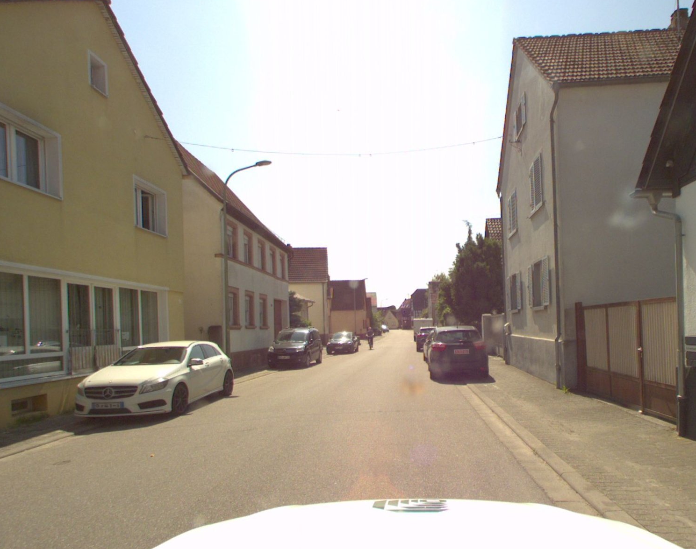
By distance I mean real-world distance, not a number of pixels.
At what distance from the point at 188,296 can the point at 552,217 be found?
1383 cm

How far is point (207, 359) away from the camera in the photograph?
1084 centimetres

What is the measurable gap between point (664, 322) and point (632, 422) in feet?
5.11

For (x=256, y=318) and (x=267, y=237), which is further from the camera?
(x=267, y=237)

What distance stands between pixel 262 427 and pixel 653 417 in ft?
19.8

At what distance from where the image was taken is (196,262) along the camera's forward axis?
748 inches

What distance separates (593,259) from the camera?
30.7ft

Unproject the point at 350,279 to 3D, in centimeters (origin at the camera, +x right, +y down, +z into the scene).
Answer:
(82, 100, 7108)

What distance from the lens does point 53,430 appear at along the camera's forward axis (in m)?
8.10

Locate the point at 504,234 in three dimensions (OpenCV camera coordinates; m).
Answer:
(5.99, -1.48, 16.78)

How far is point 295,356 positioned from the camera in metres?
19.4

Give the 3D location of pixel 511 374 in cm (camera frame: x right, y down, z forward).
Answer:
(499, 296, 1298)

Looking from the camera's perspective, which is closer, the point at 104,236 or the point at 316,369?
the point at 104,236

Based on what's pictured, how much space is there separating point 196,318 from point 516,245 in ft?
40.9

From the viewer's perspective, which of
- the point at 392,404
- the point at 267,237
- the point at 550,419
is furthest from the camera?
the point at 267,237

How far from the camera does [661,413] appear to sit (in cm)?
615

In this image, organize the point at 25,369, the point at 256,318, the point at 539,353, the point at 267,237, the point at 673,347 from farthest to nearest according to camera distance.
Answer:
the point at 267,237
the point at 256,318
the point at 539,353
the point at 25,369
the point at 673,347

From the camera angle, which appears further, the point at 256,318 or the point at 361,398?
the point at 256,318

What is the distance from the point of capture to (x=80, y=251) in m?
10.9

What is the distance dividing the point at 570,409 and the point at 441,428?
262 cm

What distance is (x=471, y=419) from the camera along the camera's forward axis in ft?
23.4

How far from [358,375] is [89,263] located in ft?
26.3

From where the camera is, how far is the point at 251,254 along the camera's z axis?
22432 millimetres
